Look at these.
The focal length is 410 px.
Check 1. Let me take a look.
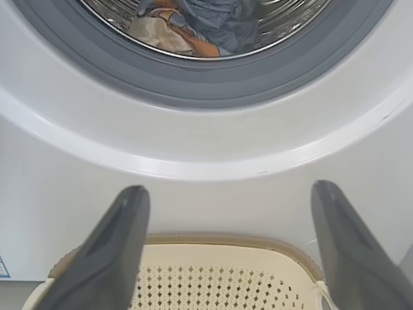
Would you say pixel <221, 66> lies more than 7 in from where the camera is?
Yes
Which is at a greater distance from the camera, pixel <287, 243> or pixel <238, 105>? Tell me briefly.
Probably pixel <287, 243>.
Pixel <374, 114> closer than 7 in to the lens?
No
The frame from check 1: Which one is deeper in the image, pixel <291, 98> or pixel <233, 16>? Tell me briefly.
Pixel <233, 16>, it's more distant.
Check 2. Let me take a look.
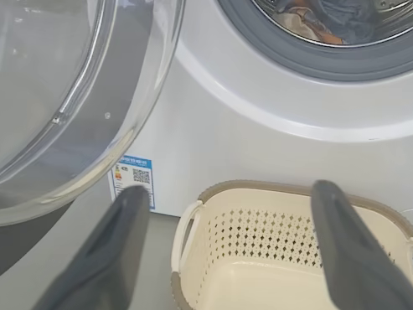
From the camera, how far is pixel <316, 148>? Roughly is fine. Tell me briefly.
19 in, roughly.
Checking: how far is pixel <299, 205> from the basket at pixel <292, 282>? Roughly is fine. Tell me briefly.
Best guess: 4 in.
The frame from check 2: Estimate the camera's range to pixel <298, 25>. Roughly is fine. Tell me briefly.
It's roughly 22 in from the lens.
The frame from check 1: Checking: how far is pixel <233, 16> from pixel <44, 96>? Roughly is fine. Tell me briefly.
Straight line: 10 in.
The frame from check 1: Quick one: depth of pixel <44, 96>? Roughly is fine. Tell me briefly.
14 in or so.
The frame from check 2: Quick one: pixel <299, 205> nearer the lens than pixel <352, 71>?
No
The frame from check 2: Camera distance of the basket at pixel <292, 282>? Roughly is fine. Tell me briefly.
22 in, roughly.
